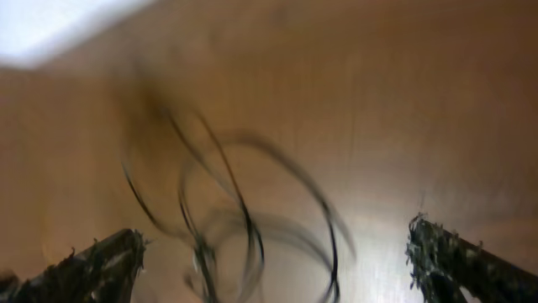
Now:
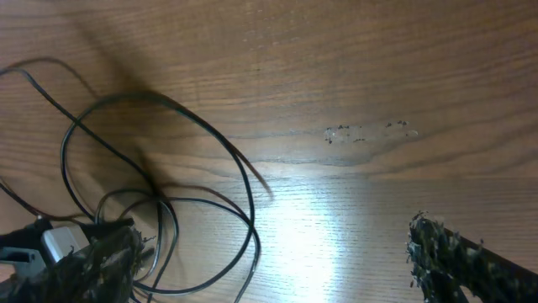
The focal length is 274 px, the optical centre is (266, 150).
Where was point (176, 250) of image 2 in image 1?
[260, 285]
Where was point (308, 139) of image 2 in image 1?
[400, 199]
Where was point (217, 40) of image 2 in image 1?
[318, 101]
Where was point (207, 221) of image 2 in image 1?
[290, 262]
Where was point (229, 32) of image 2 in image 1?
[330, 94]
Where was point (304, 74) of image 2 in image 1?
[401, 136]
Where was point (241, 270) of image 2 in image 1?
out of view
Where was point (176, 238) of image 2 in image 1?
[261, 273]
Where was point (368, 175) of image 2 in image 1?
hidden
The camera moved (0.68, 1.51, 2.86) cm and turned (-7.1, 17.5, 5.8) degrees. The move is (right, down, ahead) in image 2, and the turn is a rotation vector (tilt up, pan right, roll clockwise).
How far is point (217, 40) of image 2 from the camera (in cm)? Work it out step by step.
Same point in image 1: (318, 101)
Lens distortion: small
Without the rotation = (318, 101) rotated by (7.1, -17.5, -5.8) degrees = (227, 64)
Disparity in y = 64 − 40 = 24 px
Pixels from centre = 64 − 150 = -86 px
Depth = (focal length × move down − pixels from centre × move ahead) / disparity = (274 × 1.51 − (-86) × 2.86) / 24 = (413.74 − (-245.96)) / 24 = 659.7 / 24 = 27.5 cm
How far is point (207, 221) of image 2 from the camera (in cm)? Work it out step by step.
Same point in image 1: (290, 262)
Lens distortion: small
Without the rotation = (290, 262) rotated by (7.1, -17.5, -5.8) degrees = (215, 227)
Disparity in x = 215 − 207 = 8 px, too small to triangulate
Depth ≈ 32.9 cm
